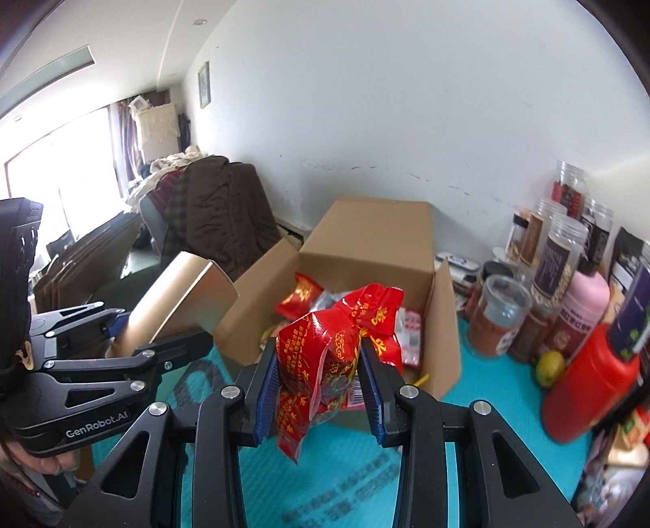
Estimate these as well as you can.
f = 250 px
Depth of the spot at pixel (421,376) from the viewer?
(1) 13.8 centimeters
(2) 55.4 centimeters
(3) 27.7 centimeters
(3) 27.7 centimeters
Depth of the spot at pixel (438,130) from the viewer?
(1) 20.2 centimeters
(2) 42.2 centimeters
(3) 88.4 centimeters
(2) 42.2 centimeters
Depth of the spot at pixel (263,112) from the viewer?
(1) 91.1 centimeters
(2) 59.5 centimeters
(1) 91.1 centimeters
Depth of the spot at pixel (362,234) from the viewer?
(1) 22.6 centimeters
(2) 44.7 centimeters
(2) 44.7 centimeters
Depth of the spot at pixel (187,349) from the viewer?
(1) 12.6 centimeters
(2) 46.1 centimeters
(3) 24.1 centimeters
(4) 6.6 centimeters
(1) 12.6 centimeters
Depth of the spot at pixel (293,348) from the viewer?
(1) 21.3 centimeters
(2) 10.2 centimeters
(2) 10.2 centimeters
